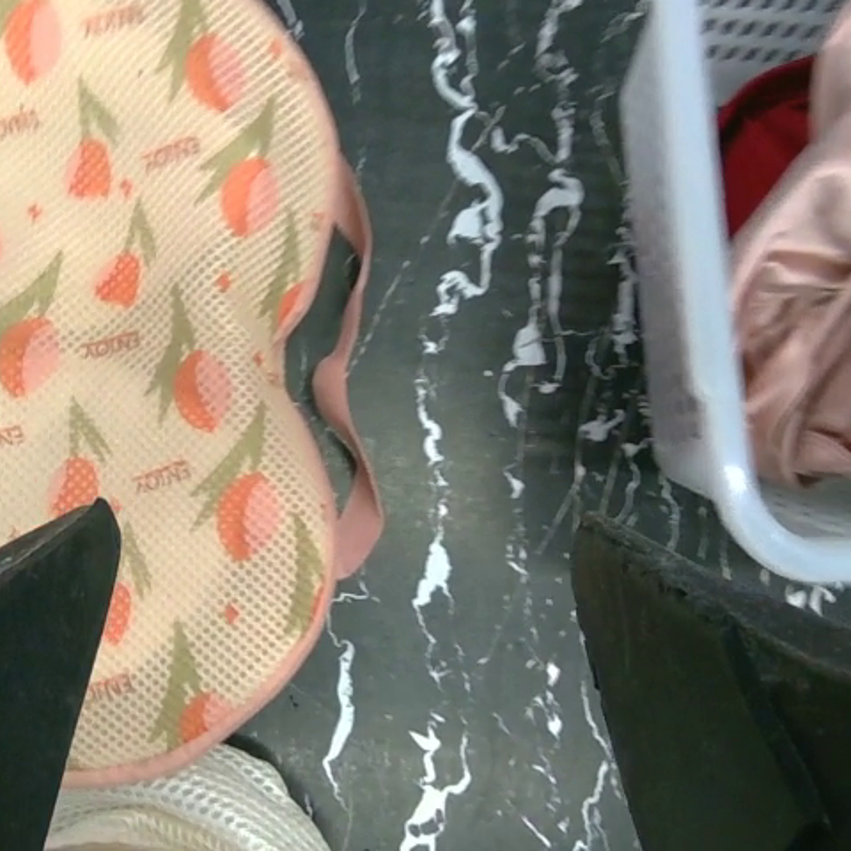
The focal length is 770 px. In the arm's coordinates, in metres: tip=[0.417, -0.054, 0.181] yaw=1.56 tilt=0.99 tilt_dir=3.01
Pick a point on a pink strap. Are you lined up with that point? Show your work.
Pink strap: at (360, 518)
Spot straight below the gripper: (287, 523)
Offset right in the picture ≈ 0.035 m
Offset up in the picture ≈ 0.002 m
Picture right, in the arm's axes = (cos(yaw), sin(yaw)) = (cos(1.56), sin(1.56)) = (0.011, 1.000)
Picture up, in the arm's axes = (-sin(yaw), cos(yaw)) = (-1.000, 0.011)
Move = offset right × picture right + offset up × picture up = 0.035 × (0.011, 1.000) + 0.002 × (-1.000, 0.011) = (-0.002, 0.035) m
New position = tip + move = (0.417, -0.054) + (-0.002, 0.035) = (0.415, -0.019) m
Distance to move = √((-0.002)² + 0.035²) = 0.035 m
Lined up (within 0.02 m)? 0.035 ≥ 0.02, so no
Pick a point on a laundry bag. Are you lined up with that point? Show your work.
Laundry bag: at (126, 190)
Spot straight below the gripper: (287, 523)
Offset right in the picture ≈ -0.059 m
Offset up in the picture ≈ 0.121 m
Picture right, in the arm's axes = (cos(yaw), sin(yaw)) = (cos(1.56), sin(1.56)) = (0.011, 1.000)
Picture up, in the arm's axes = (-sin(yaw), cos(yaw)) = (-1.000, 0.011)
Move = offset right × picture right + offset up × picture up = -0.059 × (0.011, 1.000) + 0.121 × (-1.000, 0.011) = (-0.122, -0.058) m
New position = tip + move = (0.417, -0.054) + (-0.122, -0.058) = (0.295, -0.112) m
Distance to move = √((-0.122)² + (-0.058)²) = 0.135 m
Lined up (within 0.02 m)? 0.135 ≥ 0.02, so no
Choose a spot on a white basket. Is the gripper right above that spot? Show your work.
White basket: at (819, 532)
Spot straight below the gripper: (287, 523)
Offset right in the picture ≈ 0.177 m
Offset up in the picture ≈ -0.002 m
Picture right, in the arm's axes = (cos(yaw), sin(yaw)) = (cos(1.56), sin(1.56)) = (0.011, 1.000)
Picture up, in the arm's axes = (-sin(yaw), cos(yaw)) = (-1.000, 0.011)
Move = offset right × picture right + offset up × picture up = 0.177 × (0.011, 1.000) + (-0.002) × (-1.000, 0.011) = (0.004, 0.177) m
New position = tip + move = (0.417, -0.054) + (0.004, 0.177) = (0.421, 0.123) m
Distance to move = √(0.004² + 0.177²) = 0.177 m
Lined up (within 0.02 m)? 0.177 ≥ 0.02, so no
